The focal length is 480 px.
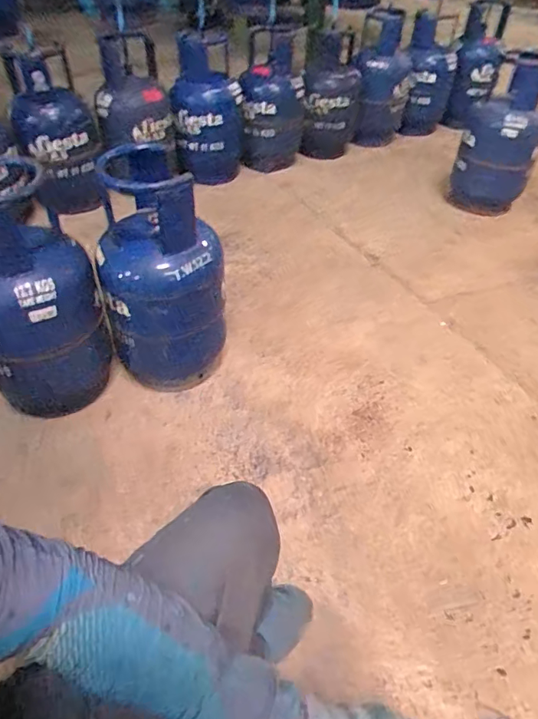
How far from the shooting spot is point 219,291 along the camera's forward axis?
1078 mm

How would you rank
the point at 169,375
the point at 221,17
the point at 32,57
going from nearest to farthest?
the point at 169,375, the point at 32,57, the point at 221,17

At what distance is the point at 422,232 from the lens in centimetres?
189.2

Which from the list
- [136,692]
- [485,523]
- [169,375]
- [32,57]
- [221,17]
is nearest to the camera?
[136,692]

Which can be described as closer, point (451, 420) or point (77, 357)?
point (77, 357)

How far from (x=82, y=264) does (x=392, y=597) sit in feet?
2.961

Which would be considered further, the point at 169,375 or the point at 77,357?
the point at 169,375

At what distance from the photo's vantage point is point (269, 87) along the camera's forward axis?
6.402 feet

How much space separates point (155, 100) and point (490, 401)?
4.972 feet

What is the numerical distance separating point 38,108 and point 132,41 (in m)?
0.752

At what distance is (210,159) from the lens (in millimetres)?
1998

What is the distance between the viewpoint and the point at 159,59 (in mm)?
2038

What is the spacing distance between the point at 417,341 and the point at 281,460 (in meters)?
0.621

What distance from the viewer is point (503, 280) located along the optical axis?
1706mm

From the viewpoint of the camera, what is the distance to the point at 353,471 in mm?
1115

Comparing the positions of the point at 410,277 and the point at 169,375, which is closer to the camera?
the point at 169,375

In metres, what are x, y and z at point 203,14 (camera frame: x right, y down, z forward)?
(-0.330, -1.731, 2.389)

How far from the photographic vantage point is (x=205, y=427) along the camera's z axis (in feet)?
3.880

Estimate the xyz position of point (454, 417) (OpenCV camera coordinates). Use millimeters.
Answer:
(482, 149, 1271)

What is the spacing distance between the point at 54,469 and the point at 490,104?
1851 mm

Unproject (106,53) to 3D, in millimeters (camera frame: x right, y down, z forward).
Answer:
(-704, -1321, 2047)

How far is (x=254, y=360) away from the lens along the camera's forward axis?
1330mm

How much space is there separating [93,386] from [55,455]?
182mm
